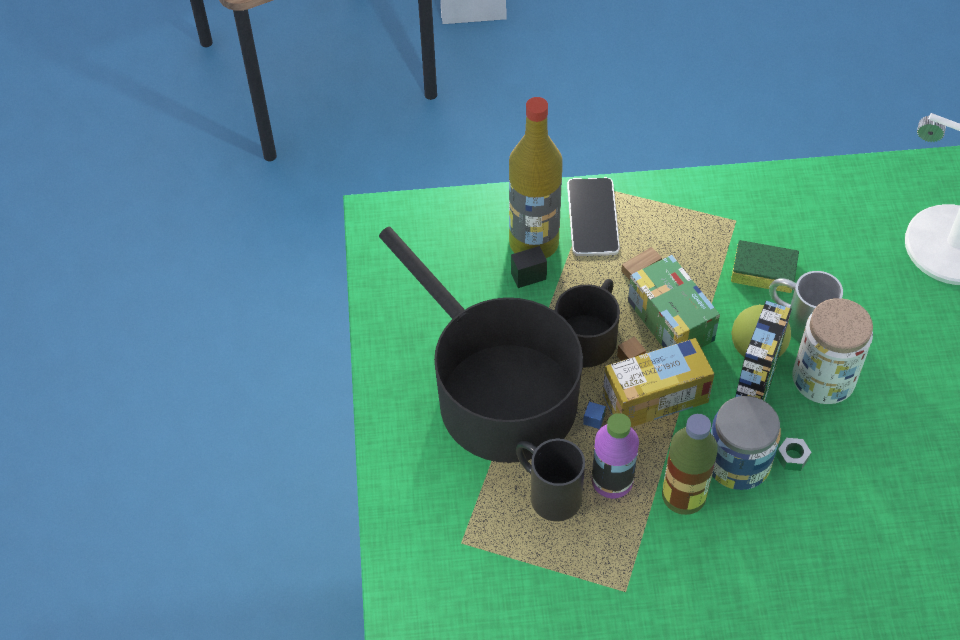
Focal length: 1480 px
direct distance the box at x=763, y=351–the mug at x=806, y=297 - 1 ft.
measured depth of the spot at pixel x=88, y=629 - 8 ft.
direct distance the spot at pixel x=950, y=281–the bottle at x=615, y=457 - 2 ft.
